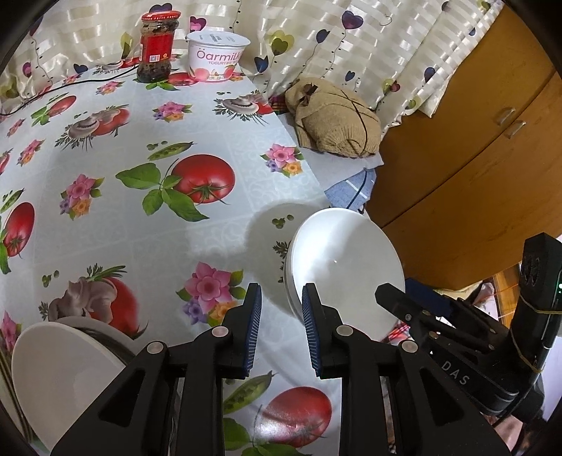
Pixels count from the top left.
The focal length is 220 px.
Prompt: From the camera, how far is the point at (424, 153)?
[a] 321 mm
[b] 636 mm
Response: b

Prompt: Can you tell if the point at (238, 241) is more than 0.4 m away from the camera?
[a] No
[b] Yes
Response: a

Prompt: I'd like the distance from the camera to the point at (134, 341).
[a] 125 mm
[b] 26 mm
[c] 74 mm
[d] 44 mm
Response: a

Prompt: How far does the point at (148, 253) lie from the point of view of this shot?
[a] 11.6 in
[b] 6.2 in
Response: b

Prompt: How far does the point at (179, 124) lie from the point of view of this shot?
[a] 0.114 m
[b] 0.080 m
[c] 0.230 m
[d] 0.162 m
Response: c

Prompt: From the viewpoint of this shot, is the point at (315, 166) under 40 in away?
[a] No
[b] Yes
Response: b

